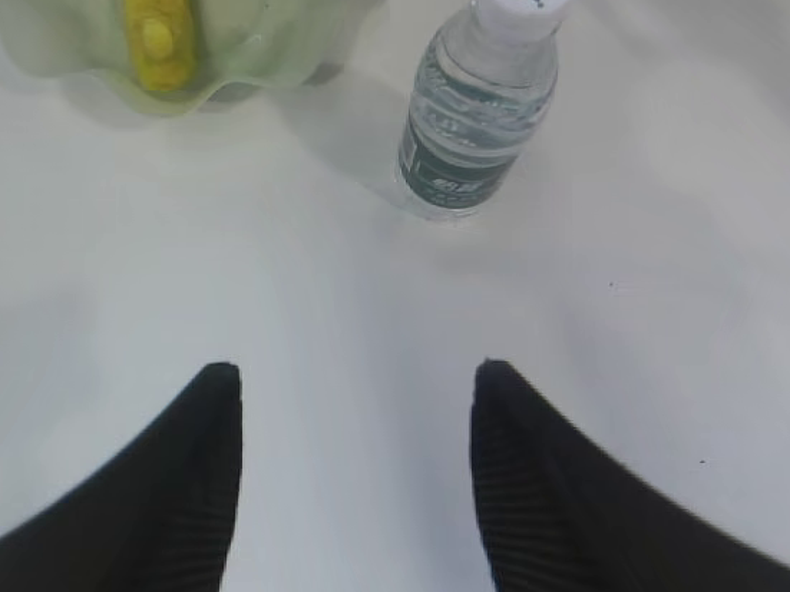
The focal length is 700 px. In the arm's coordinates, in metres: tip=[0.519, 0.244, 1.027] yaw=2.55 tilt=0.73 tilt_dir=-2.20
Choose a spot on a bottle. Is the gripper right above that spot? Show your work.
Bottle: pixel (485, 79)
Going straight down, the gripper lands at: (329, 465)
Offset right in the image ~ 0.055 m
Offset up in the image ~ 0.137 m
Image right, in the arm's axes = (cos(yaw), sin(yaw)) = (cos(2.55), sin(2.55)) = (-0.830, 0.558)
Image up, in the arm's axes = (-sin(yaw), cos(yaw)) = (-0.558, -0.830)
Move = offset right * image right + offset up * image up = 0.055 * (-0.830, 0.558) + 0.137 * (-0.558, -0.830) = (-0.122, -0.083) m
Goal = tip + move = (0.519, 0.244) + (-0.122, -0.083) = (0.397, 0.161) m
Length of the move = sqrt((-0.122)**2 + (-0.083)**2) = 0.148 m
Lined up (within 0.02 m)? 0.148 >= 0.02, so no
